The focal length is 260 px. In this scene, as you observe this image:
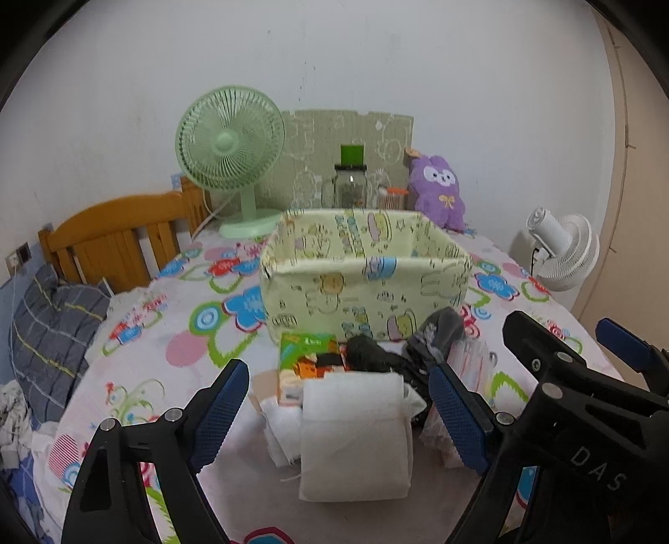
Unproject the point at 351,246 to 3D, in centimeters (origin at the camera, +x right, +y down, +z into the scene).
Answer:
(2.0, -6.4, 35.5)

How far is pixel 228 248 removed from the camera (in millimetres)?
479

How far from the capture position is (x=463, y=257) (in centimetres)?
22.9

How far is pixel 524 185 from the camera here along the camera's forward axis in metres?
0.663

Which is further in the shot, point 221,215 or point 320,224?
point 221,215

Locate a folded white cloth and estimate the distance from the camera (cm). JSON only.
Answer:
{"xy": [356, 435], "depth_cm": 14.4}

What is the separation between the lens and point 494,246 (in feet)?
1.678

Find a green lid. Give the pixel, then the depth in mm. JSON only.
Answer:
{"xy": [352, 155], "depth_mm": 498}

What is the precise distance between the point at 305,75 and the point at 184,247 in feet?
2.016

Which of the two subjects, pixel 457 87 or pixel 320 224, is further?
pixel 457 87

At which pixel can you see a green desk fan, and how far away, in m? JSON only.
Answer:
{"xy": [230, 155], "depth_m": 0.388}

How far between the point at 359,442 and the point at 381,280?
13.3 centimetres

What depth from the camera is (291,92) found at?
1.655 ft

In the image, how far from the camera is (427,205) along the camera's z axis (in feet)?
1.865

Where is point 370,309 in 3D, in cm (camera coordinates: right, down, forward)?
(3.1, 1.5, 23.7)

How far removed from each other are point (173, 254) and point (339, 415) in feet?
2.492

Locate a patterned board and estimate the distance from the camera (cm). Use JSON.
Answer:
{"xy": [376, 142], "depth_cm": 59.8}

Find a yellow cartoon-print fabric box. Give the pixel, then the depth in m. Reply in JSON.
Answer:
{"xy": [364, 289], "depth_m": 0.224}

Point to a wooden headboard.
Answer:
[113,239]

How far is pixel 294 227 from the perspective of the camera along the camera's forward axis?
0.338 m

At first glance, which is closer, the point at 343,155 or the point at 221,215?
the point at 343,155

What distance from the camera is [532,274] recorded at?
2.177 ft
